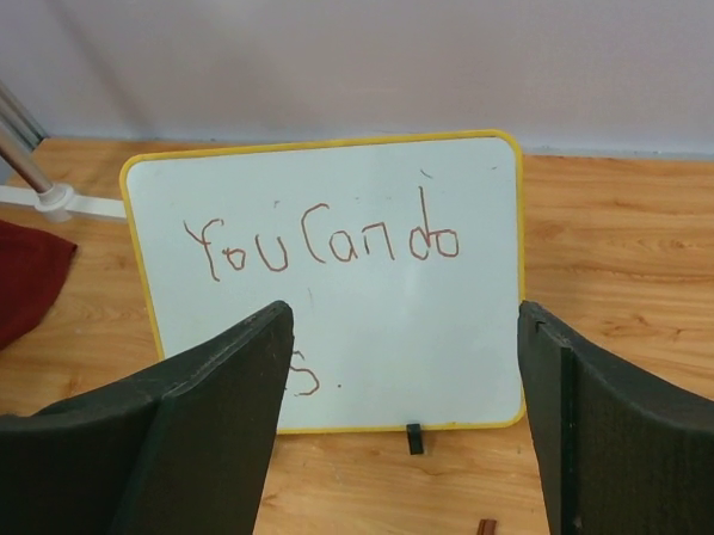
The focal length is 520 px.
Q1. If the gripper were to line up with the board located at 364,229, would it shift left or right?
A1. left

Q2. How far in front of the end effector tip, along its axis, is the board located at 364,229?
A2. 21.6 cm

